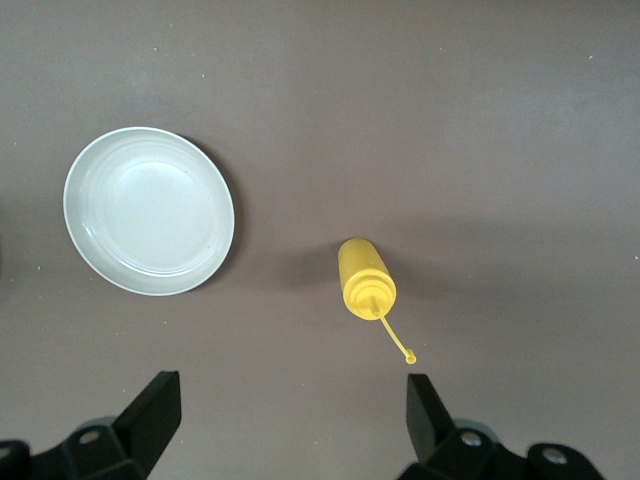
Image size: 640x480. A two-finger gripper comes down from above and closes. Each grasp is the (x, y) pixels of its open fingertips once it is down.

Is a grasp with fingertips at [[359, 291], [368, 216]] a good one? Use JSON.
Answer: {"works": false, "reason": "finger_hits_object"}

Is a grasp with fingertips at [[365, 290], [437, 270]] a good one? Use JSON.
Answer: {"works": false, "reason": "finger_hits_object"}

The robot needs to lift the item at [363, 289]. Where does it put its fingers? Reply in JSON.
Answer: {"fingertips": [[330, 294], [401, 274]]}

